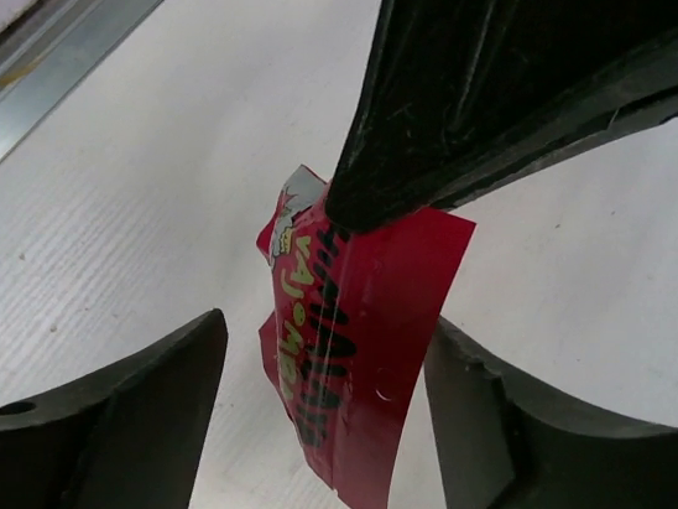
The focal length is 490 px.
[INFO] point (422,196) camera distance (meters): 0.109
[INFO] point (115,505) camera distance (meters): 0.077
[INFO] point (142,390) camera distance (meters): 0.088
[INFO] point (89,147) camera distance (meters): 0.244
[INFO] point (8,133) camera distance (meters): 0.238
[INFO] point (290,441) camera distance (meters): 0.254
